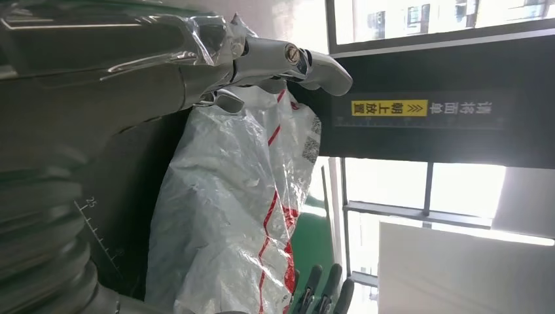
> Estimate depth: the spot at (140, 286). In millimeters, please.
247 mm
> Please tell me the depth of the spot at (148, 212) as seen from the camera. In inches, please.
10.1 in
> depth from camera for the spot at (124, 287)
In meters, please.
0.231 m
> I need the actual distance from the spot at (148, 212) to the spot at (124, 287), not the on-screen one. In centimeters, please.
6.3 cm
